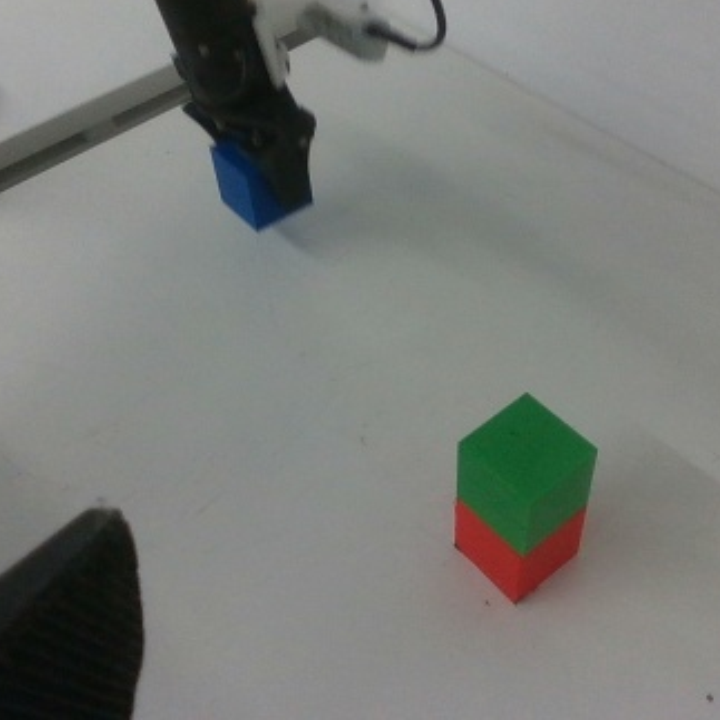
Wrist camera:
Q1. Does the green cube seen at 522,455 have a width larger than 20 cm?
A1. no

